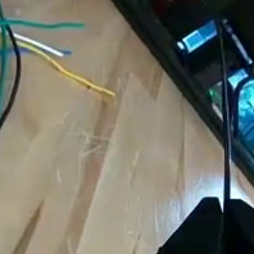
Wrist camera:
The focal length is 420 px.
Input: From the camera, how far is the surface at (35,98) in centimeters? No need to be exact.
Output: 24 centimeters
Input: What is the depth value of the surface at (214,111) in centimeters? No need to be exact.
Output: 55 centimeters
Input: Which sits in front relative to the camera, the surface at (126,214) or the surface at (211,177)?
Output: The surface at (126,214)
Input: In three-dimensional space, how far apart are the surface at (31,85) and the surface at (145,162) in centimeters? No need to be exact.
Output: 11 centimeters
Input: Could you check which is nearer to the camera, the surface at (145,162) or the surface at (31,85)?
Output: The surface at (31,85)
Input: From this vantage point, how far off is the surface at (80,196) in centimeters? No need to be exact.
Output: 22 centimeters
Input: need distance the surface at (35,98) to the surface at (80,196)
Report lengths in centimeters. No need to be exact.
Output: 6 centimeters
